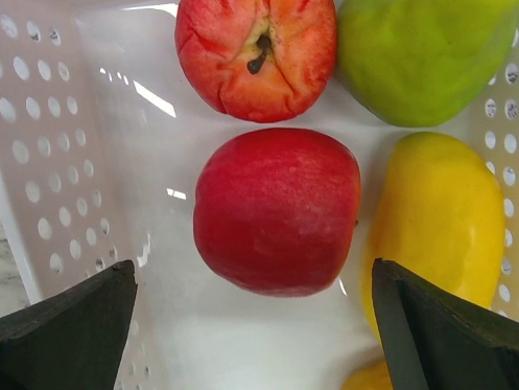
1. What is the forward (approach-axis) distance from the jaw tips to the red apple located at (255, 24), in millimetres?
62
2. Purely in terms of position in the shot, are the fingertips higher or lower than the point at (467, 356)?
Higher.
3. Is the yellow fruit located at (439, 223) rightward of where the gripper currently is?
Yes.
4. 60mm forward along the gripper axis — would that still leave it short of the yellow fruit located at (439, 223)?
No.
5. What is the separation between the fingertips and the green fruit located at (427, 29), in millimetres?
100
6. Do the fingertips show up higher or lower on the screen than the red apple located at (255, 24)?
Lower.
